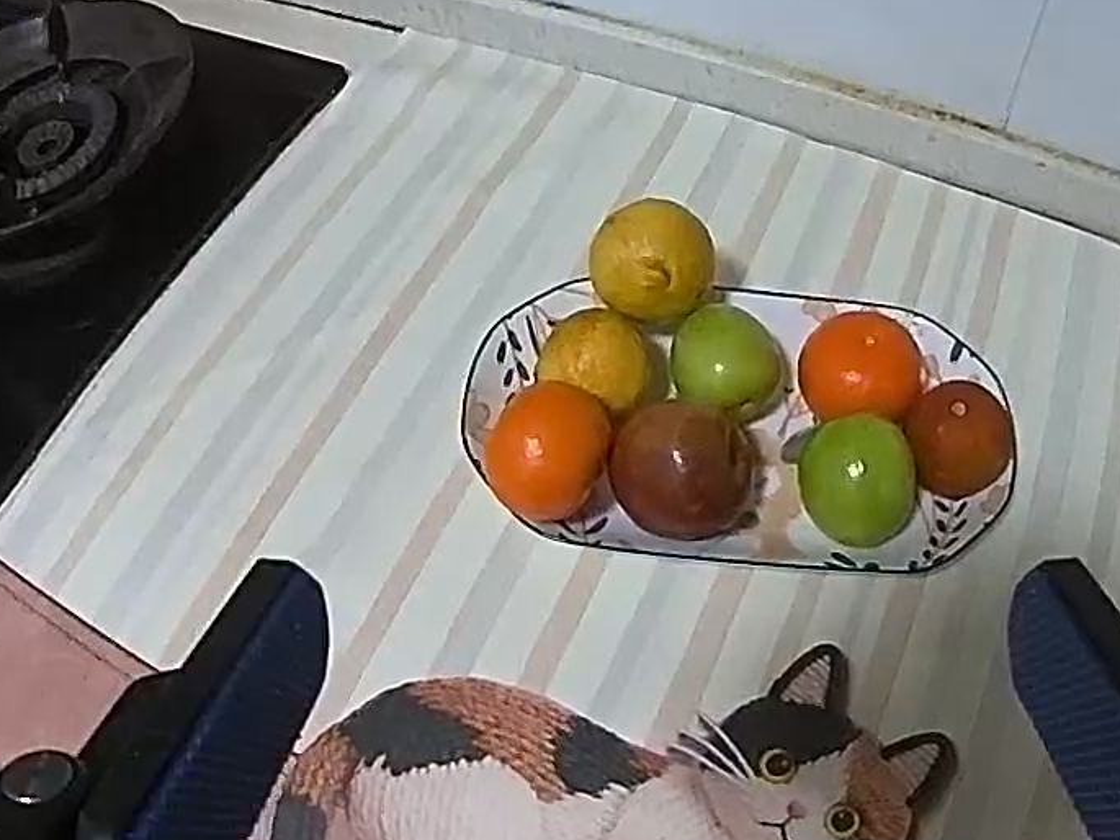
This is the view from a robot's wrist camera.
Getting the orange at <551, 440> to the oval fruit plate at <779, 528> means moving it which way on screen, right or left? right
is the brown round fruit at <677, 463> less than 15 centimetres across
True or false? true
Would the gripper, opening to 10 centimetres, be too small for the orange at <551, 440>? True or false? false
